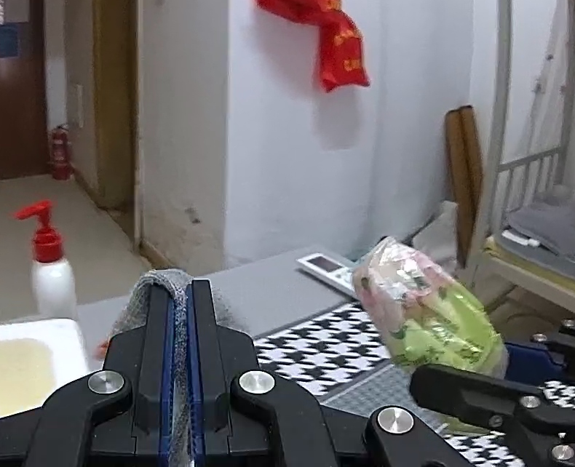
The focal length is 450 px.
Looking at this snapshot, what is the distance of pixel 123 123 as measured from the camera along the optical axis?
2643 mm

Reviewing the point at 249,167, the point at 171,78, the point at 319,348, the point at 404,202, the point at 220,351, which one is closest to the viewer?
the point at 220,351

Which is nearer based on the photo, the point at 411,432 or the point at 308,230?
the point at 411,432

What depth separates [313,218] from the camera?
1.836 metres

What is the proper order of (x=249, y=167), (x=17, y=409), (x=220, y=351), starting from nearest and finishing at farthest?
(x=220, y=351) → (x=17, y=409) → (x=249, y=167)

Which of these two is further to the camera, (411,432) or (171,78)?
(171,78)

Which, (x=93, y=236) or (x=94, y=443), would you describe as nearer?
(x=94, y=443)

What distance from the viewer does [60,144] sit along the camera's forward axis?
3313 mm

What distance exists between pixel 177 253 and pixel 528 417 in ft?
6.303

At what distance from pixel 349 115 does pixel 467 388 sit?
5.639ft

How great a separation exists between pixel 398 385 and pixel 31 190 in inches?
131.90

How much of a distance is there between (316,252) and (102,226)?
2.170 metres

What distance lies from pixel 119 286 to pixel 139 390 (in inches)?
81.71

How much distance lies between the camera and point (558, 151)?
189.5 centimetres

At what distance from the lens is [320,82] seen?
1.610 meters

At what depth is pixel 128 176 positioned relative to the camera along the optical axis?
9.108 feet

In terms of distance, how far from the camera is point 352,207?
1.968 m

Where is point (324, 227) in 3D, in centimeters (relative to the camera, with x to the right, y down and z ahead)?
(15.9, -2.4, 189.4)

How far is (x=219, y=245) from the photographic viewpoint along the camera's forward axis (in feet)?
5.384

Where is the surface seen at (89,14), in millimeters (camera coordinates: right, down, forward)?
(-1252, -1432, 2467)

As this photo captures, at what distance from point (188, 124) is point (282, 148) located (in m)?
0.381

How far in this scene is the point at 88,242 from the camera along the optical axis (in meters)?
2.382

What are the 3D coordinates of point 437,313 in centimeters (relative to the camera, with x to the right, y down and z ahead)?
(6.1, 3.3, 17.3)
